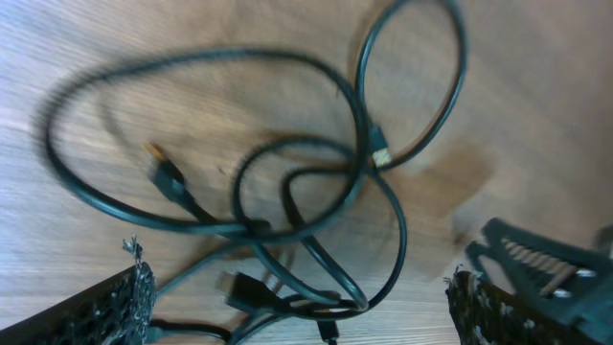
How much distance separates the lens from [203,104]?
17.1 cm

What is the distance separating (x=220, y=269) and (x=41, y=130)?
12.8cm

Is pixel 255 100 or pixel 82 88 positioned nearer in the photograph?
pixel 82 88

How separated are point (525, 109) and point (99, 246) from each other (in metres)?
0.38

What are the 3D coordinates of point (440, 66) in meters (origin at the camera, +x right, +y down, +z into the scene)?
(0.102, -0.082, 0.238)

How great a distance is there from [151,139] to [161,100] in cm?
2.2

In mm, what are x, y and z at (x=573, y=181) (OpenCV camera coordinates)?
(359, 11, 415)

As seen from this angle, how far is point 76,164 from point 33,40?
57 mm

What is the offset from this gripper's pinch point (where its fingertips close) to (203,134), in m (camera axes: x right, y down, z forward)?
(-0.058, -0.056, 0.081)

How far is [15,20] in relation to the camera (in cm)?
12.7

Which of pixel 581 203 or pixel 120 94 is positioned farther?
pixel 581 203

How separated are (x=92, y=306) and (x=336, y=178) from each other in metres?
0.18

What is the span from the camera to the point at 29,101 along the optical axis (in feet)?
0.45

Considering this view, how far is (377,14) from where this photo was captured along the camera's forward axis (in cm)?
19.9

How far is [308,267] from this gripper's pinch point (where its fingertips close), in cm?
16.0

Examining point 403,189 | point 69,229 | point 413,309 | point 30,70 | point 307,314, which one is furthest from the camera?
point 413,309

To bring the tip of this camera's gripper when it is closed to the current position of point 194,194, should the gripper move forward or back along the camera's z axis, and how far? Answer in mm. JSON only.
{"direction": "forward", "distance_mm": 91}

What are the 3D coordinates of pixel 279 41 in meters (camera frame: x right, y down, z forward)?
(-0.016, -0.075, 0.177)

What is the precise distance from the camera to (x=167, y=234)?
187mm

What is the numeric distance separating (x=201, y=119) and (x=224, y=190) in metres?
0.05

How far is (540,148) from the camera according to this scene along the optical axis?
0.35m

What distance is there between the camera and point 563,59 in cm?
30.8

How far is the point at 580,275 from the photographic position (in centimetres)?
21.2

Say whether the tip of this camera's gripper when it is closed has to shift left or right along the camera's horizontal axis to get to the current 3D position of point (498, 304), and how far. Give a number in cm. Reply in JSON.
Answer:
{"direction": "right", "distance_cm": 4.7}

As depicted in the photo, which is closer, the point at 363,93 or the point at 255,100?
the point at 255,100

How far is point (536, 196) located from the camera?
0.38 metres

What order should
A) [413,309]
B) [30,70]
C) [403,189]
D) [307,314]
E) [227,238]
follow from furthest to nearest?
[413,309] → [403,189] → [307,314] → [227,238] → [30,70]
